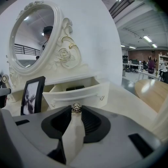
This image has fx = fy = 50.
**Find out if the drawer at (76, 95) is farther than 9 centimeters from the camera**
yes

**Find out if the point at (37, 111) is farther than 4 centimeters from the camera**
yes

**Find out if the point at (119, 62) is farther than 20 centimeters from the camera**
yes

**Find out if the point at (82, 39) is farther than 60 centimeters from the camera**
no

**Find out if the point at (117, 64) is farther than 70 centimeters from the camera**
no

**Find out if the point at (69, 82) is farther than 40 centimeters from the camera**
no

